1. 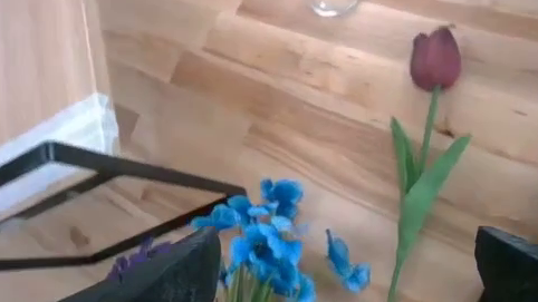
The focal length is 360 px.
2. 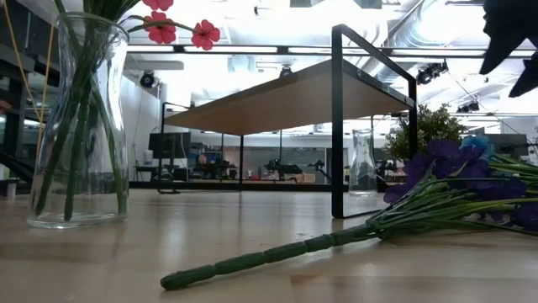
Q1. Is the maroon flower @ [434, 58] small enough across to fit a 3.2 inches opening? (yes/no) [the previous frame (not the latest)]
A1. yes

